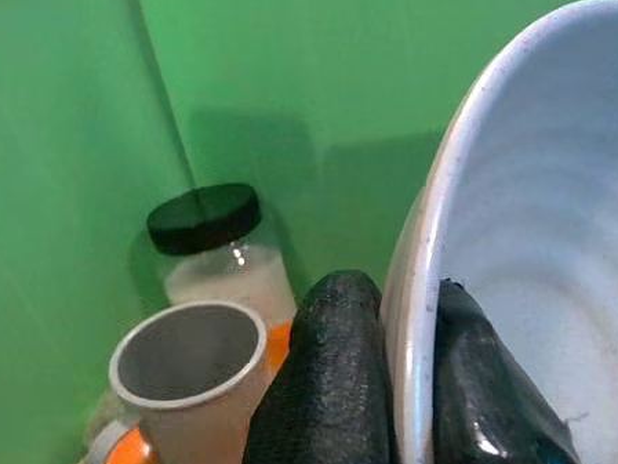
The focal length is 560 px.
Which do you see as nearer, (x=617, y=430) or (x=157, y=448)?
(x=617, y=430)

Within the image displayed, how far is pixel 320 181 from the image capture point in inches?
18.66

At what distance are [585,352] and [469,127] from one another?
0.319ft

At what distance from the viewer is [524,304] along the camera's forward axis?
135mm

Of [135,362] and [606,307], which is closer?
[606,307]

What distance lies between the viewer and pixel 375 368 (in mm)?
67

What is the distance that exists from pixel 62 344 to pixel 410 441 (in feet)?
1.369

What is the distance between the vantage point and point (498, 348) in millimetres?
66

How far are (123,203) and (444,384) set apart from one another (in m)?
0.443

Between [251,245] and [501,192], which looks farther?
[251,245]

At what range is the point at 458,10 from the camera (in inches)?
14.74

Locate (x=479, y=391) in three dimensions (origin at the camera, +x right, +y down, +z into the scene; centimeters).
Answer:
(1.9, 1.8, 6.0)

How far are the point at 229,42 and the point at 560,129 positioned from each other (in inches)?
15.02

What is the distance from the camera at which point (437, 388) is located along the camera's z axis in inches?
2.52

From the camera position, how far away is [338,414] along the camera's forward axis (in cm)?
6.0

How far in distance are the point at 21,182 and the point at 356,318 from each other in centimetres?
40.0

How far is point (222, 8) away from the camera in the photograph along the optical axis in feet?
1.482

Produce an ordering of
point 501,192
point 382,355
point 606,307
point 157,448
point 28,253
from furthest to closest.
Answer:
point 28,253 > point 157,448 > point 606,307 > point 501,192 > point 382,355

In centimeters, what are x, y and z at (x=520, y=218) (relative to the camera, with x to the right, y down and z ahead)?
(5.0, -0.3, 13.0)

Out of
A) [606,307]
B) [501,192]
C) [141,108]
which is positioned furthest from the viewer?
[141,108]

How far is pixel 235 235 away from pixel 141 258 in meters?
0.092

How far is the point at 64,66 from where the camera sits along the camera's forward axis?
440mm

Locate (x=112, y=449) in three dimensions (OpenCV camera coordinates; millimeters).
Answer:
(-110, 122, 314)
